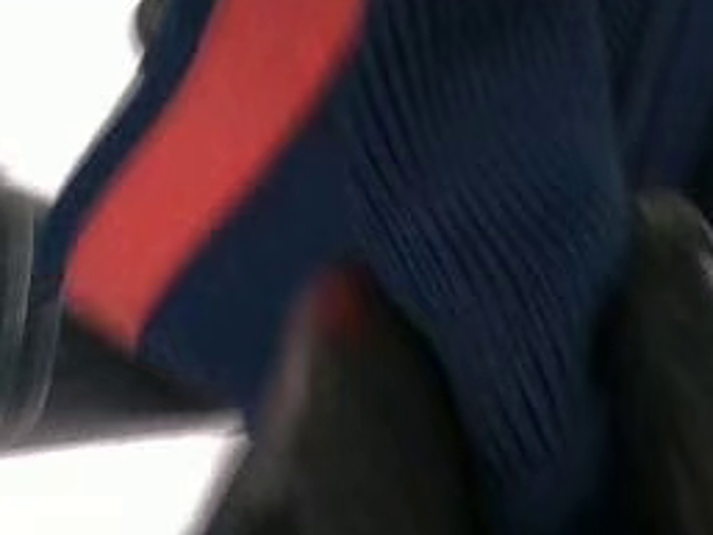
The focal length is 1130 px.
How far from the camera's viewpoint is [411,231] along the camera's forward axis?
7.3 cm

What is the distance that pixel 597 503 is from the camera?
0.066 meters

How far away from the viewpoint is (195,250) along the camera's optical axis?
0.420 ft

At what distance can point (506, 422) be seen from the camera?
67mm

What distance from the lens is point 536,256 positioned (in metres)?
0.070

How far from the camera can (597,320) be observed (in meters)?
0.069

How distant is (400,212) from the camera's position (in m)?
0.074

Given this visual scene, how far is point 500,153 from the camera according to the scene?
0.073 meters

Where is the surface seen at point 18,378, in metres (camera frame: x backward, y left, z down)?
(-0.282, 0.084, 0.028)

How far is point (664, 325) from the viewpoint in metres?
0.067

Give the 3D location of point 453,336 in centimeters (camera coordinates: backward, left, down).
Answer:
(-7.0, -0.6, 0.4)
